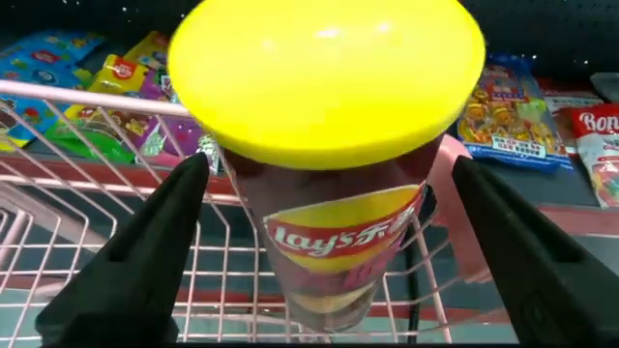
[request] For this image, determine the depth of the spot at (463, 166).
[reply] 12 centimeters
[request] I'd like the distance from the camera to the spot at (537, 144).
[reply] 44 centimeters
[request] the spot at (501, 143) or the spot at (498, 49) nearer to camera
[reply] The spot at (501, 143)
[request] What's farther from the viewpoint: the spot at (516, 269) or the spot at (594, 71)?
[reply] The spot at (594, 71)
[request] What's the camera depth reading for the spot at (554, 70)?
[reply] 58 centimeters
